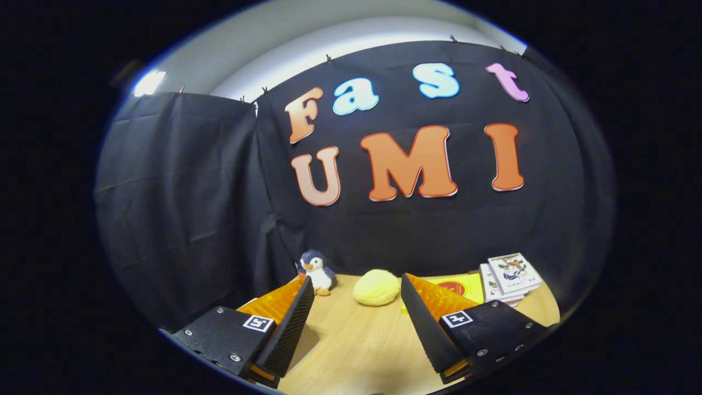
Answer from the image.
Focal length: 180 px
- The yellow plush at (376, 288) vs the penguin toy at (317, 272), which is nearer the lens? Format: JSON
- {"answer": "yellow plush"}
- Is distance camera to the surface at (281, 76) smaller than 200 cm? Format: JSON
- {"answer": true}
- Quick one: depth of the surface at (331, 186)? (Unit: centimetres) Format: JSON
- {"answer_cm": 89.4}
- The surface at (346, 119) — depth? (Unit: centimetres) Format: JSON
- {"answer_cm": 79.0}
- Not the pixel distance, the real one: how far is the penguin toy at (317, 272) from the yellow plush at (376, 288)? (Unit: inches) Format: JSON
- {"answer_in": 10.7}
